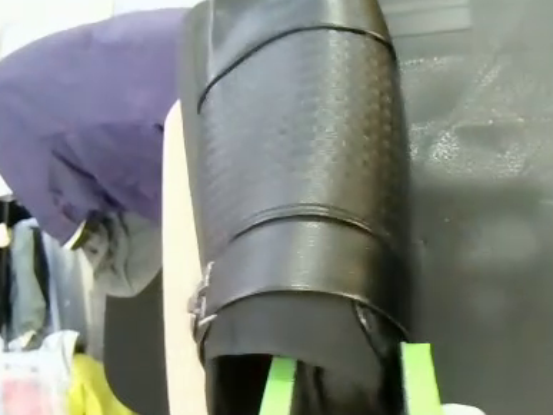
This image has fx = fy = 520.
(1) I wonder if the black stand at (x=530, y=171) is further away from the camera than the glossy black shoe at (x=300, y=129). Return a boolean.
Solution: true
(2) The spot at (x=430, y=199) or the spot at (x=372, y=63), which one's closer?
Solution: spot at (x=372, y=63)
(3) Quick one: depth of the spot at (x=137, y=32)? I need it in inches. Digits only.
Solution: 24.3
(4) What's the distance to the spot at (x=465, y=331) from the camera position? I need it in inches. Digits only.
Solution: 8.4
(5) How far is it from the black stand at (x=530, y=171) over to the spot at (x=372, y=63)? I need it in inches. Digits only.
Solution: 3.4
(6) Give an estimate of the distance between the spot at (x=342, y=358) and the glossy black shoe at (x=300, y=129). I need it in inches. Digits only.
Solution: 2.8
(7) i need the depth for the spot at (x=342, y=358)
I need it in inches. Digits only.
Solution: 4.8
